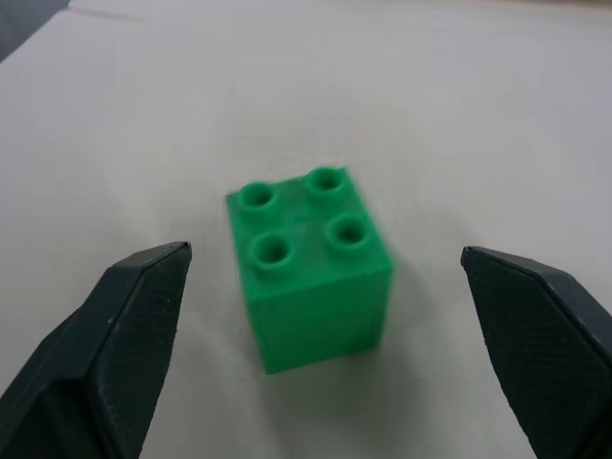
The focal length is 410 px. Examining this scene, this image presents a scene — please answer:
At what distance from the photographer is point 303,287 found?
0.086 metres

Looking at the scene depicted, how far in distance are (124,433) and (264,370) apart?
0.052 metres

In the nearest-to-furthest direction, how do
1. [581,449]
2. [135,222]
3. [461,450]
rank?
[581,449]
[461,450]
[135,222]

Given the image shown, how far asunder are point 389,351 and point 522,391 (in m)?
0.041

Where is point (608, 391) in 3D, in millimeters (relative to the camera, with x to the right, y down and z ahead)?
(43, 23, 57)

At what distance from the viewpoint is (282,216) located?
101 mm

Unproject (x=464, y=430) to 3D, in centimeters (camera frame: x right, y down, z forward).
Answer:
(3.7, 4.7, 9.3)

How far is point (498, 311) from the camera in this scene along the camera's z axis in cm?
8.5

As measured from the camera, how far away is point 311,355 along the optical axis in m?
0.109

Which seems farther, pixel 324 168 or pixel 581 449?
pixel 324 168

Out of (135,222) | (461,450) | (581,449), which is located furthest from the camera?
(135,222)

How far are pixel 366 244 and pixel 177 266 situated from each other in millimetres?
43

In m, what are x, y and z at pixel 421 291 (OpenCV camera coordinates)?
(0.034, 0.018, 0.121)

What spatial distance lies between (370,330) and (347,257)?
28 millimetres

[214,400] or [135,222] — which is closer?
[214,400]

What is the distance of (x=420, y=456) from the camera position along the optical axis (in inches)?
3.59

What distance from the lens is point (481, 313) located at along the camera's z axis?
3.69 inches

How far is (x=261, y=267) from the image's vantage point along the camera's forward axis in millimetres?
86

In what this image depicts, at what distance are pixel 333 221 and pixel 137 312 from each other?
0.150 ft

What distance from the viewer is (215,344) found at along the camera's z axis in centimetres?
11.7

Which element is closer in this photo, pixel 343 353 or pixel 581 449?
pixel 581 449

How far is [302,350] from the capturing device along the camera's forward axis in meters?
0.106
